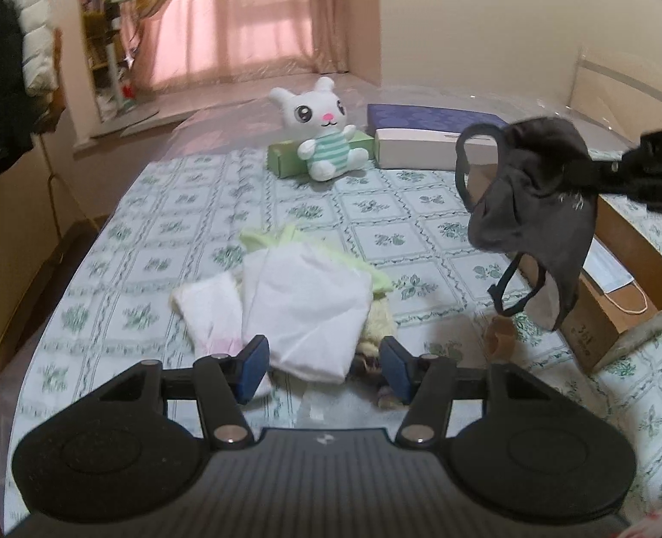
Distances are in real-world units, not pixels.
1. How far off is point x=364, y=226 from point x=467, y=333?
0.201 m
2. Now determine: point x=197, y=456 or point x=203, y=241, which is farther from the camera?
point x=203, y=241
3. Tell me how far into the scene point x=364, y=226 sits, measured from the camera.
0.423 m
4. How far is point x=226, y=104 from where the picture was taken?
1.080 m
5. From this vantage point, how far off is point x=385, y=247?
0.389 m
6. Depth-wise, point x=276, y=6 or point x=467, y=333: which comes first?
point x=467, y=333
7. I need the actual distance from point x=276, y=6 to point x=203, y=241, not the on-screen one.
1.878 m
